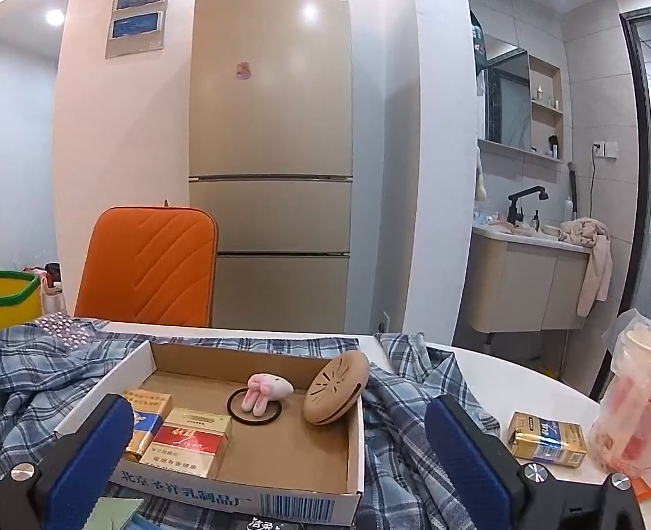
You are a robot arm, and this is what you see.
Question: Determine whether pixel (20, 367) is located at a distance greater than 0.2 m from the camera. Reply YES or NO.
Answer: YES.

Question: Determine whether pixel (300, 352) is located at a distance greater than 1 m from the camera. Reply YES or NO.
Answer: NO.

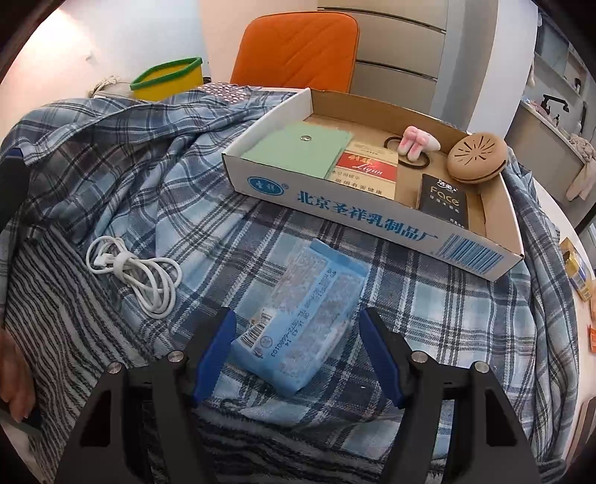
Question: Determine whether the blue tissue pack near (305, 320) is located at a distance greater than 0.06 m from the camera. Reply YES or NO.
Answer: YES.

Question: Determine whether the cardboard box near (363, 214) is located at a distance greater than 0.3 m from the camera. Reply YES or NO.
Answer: NO.

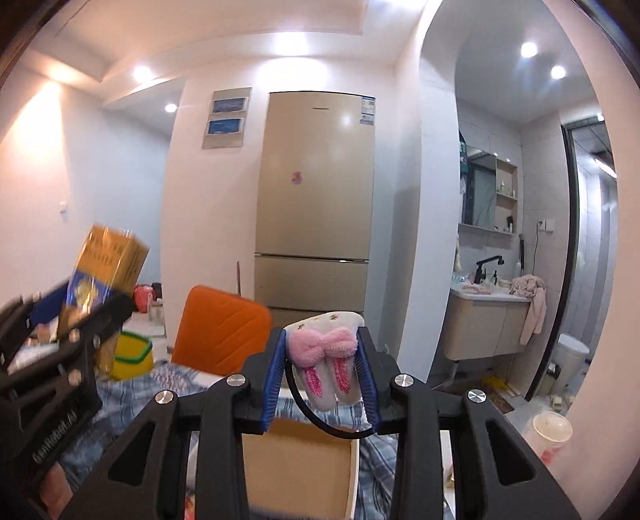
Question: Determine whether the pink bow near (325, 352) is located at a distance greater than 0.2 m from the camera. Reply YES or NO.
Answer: NO.

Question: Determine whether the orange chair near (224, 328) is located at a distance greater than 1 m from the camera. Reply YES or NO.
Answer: NO.

